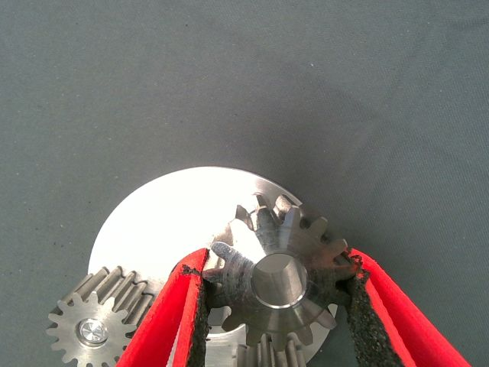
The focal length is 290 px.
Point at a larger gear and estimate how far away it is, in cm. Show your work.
Location: (294, 293)
Edges: (246, 332), (311, 217)
Size in the image = √((311 - 246)² + (332 - 217)²) = 132 px
True size ≈ 3.7 cm
Depth = focal length · true size / size in the image = 290 · 3.7 / 132 = 8.1 cm
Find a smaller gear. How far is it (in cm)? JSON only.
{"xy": [95, 317], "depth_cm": 13.0}
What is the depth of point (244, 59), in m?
0.148
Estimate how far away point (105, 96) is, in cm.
14.6
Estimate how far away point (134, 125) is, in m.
0.149
